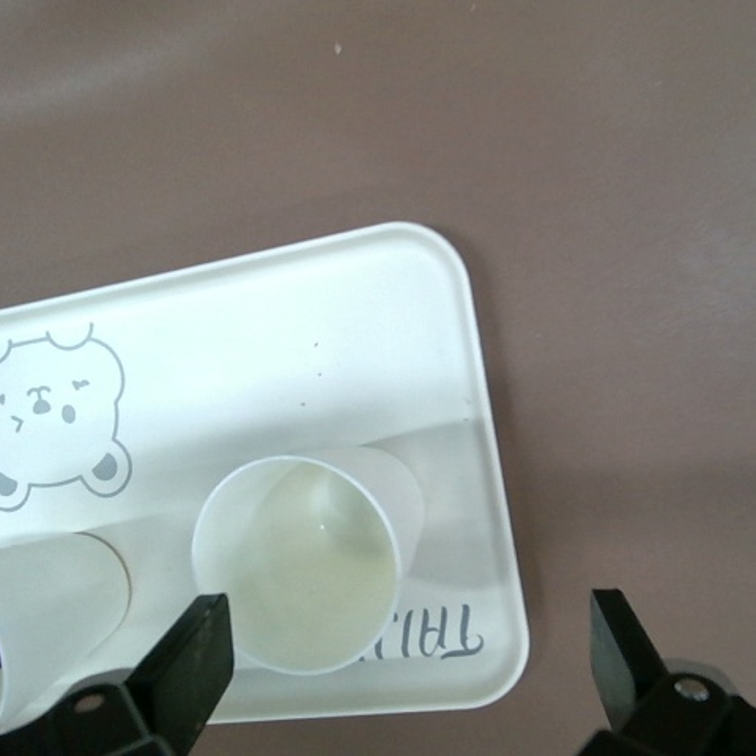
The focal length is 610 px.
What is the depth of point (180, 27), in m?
0.293
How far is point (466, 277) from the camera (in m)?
0.266
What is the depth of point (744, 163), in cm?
25.3
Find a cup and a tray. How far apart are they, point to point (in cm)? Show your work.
Cup: at (49, 597), depth ≈ 26.6 cm
Tray: at (186, 374), depth ≈ 30.1 cm
Gap in the image plane ≈ 10.9 cm
Depth gap = 30.1 - 26.6 = 3.5 cm
Total distance = sqrt(gap in the image plane^2 + depth gap^2) = sqrt(10.9^2 + 3.5^2) = 11.4 cm
